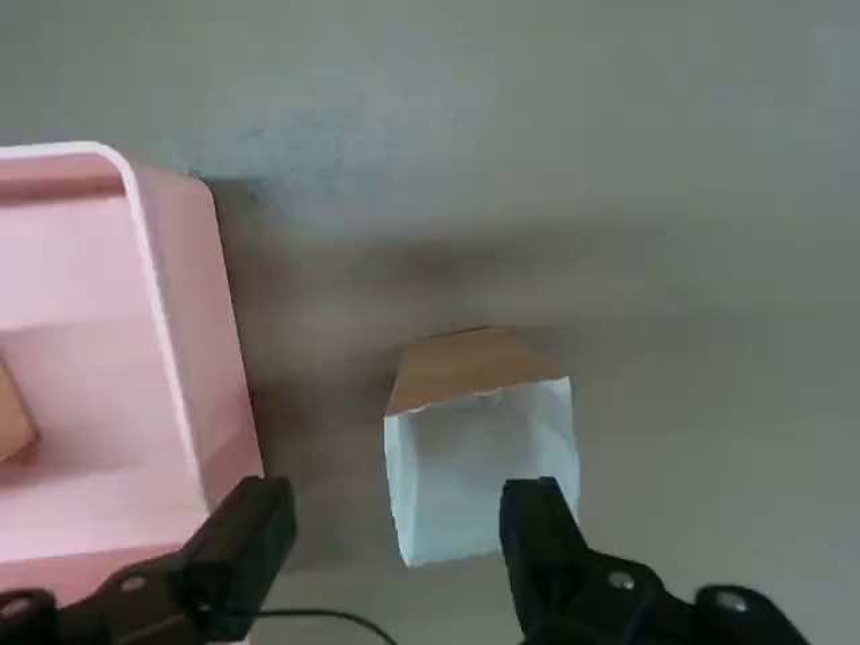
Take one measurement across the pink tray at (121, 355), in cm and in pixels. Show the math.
Actual size ≈ 13.5 cm
Opposite edges: (10, 372), (242, 372)
Size in the image = 242 - 10 = 232 px
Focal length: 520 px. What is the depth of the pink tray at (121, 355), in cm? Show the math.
Distance = focal length × actual size / size in the image = 520 × 13.5 / 232 = 30.3 cm
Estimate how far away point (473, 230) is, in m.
0.289
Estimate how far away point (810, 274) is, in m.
0.308
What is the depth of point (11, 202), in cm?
26.9
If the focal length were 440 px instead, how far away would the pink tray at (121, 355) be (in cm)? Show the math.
Distance = focal length × actual size / size in the image = 440 × 13.5 / 232 = 25.6 cm
